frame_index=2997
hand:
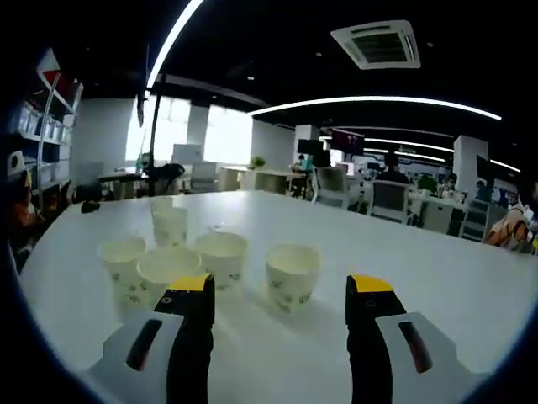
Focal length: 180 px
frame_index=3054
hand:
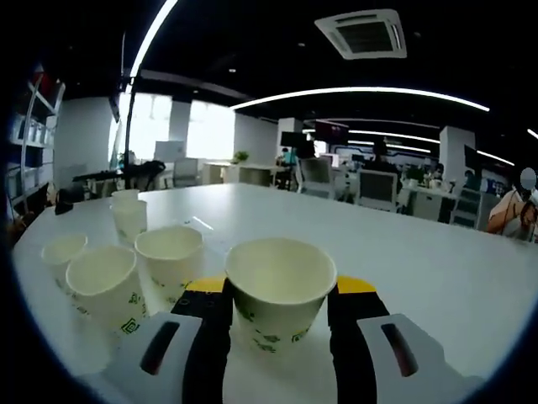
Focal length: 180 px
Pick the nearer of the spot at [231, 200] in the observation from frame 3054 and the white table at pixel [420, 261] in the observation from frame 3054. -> white table at pixel [420, 261] in the observation from frame 3054
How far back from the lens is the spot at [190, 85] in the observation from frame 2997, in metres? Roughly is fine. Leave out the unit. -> 3.3
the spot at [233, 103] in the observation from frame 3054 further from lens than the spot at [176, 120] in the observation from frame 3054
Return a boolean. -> true
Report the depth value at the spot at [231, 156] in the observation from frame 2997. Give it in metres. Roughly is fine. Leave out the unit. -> 5.6
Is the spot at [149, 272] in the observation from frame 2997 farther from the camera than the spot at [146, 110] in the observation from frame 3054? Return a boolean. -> false
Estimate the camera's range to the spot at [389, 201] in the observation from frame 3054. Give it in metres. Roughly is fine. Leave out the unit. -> 1.5
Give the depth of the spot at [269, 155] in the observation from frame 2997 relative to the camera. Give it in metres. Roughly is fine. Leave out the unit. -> 6.4
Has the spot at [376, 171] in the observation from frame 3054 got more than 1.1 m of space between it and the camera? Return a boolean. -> true
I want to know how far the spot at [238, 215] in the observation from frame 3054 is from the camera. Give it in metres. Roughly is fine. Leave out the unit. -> 0.5
